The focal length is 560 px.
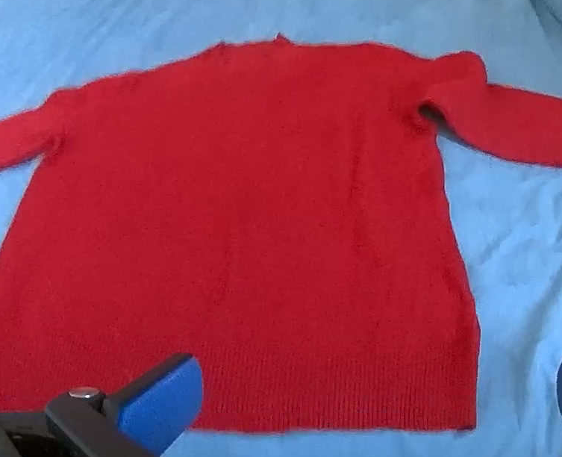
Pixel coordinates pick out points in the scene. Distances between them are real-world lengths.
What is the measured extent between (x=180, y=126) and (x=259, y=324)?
29.1 centimetres

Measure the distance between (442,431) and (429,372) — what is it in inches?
1.79

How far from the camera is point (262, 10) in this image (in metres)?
0.852

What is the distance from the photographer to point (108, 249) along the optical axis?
0.495 metres

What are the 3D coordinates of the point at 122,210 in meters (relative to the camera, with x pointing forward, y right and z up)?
(0.531, -0.156, 0.018)

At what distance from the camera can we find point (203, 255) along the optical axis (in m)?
0.478

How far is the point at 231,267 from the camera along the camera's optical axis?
46.4cm

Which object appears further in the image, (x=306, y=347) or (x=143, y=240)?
(x=143, y=240)

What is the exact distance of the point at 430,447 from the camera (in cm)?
33.2

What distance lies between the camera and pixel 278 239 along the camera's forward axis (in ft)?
1.581

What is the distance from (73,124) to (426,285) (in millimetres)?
473

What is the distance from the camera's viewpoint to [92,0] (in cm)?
100.7

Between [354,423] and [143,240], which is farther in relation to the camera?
[143,240]

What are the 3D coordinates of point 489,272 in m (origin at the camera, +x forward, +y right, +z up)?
(0.427, 0.169, -0.036)

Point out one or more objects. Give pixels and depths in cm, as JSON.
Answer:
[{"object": "red long-sleeved sweater", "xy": [249, 223], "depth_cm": 50.0}]

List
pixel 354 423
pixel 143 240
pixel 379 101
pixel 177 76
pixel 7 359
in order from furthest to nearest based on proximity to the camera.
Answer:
1. pixel 177 76
2. pixel 379 101
3. pixel 143 240
4. pixel 7 359
5. pixel 354 423

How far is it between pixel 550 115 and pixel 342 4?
1.404ft

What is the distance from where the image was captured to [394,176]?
1.716ft
